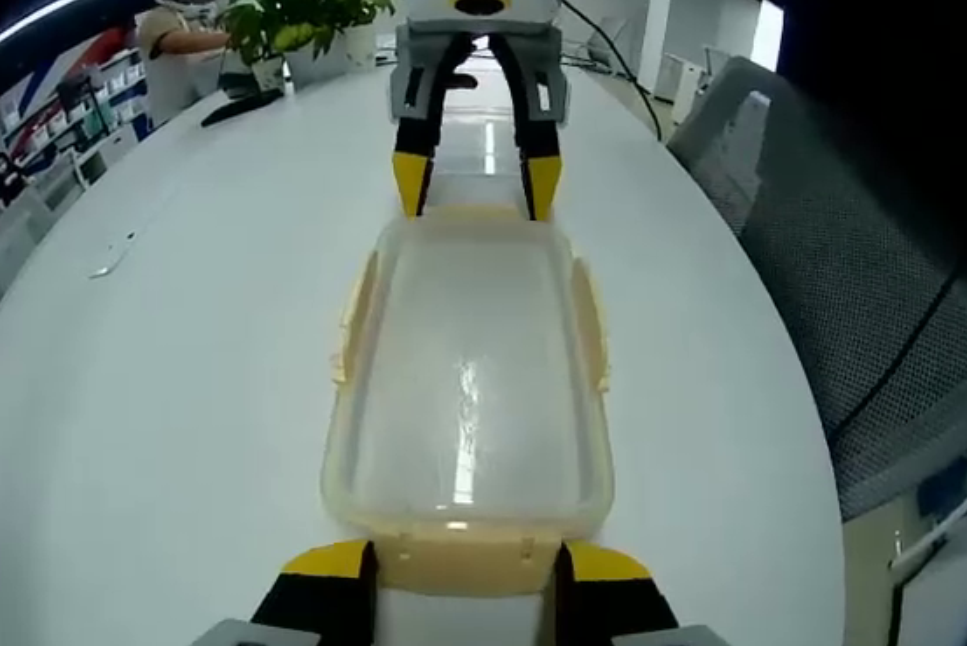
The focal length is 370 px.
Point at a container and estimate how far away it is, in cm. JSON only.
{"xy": [467, 443], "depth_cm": 14.2}
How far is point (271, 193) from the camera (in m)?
0.254
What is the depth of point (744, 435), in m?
0.145
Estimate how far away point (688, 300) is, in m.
0.192
